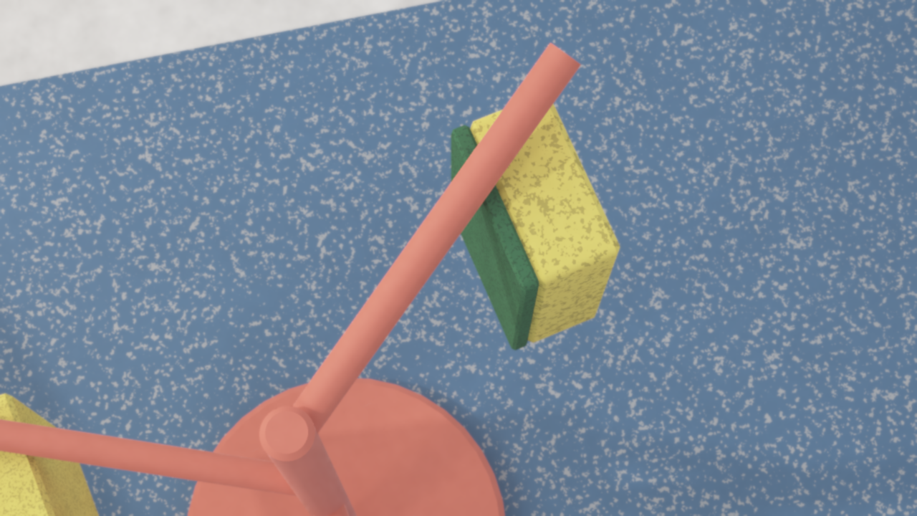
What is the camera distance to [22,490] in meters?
0.612

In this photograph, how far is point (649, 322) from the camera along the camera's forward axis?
0.844 metres

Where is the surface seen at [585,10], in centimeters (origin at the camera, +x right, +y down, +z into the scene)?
(6.8, -13.2, 88.9)

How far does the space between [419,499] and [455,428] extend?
0.038 metres

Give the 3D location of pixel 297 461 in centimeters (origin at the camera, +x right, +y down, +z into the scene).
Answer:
(-5.0, 6.3, 51.7)

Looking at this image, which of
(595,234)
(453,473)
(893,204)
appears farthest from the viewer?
(893,204)

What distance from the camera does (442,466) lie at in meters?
0.810

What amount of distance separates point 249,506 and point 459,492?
10.2 cm

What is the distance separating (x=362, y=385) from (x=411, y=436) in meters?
0.036

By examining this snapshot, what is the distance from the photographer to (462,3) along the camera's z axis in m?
0.890

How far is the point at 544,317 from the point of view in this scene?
561 mm

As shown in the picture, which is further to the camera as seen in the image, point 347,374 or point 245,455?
point 245,455

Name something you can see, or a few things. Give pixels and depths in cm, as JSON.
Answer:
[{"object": "sponge", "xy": [538, 234], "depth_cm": 51.6}]

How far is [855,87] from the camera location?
0.878 m

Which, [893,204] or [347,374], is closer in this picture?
[347,374]

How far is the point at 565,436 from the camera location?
0.828 metres

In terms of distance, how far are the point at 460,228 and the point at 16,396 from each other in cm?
39.7

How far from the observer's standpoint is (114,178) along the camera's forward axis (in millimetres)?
863
